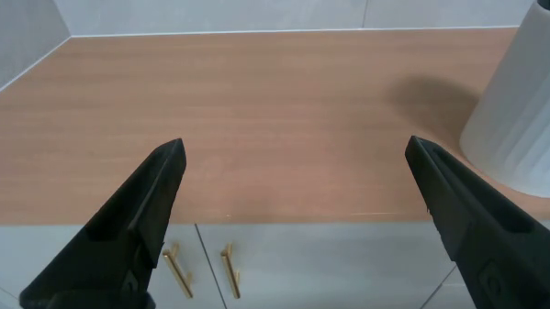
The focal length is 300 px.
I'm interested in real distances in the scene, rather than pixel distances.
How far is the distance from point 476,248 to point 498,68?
0.392 m

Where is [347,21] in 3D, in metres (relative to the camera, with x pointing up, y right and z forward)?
(0.337, 0.184, 0.764)

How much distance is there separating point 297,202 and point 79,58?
2.022 ft

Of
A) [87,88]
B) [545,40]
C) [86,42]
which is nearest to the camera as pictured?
[545,40]

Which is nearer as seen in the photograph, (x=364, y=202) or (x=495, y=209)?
(x=495, y=209)

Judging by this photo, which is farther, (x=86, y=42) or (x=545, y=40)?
(x=86, y=42)

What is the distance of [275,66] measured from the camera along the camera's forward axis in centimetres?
63.1

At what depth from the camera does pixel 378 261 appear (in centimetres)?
40.1

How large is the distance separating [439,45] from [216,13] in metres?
0.541

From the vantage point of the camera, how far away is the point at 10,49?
59.5 cm

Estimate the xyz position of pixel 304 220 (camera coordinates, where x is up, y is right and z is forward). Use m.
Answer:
(-0.076, 0.034, 0.342)

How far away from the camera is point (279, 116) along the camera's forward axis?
19.39 inches

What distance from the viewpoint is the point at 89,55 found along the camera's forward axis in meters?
0.674

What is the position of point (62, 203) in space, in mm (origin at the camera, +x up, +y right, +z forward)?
(-59, -258, 362)

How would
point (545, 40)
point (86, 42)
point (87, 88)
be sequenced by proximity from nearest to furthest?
point (545, 40) < point (87, 88) < point (86, 42)

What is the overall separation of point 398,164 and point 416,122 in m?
0.115

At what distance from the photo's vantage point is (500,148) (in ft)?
1.213

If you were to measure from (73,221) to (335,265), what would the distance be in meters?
0.332

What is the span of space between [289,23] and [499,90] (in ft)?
1.730

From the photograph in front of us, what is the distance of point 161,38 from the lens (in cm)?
75.5

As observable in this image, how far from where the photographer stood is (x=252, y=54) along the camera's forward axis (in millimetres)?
673

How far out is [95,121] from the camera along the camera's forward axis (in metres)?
0.484

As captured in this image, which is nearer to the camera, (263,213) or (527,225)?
(527,225)
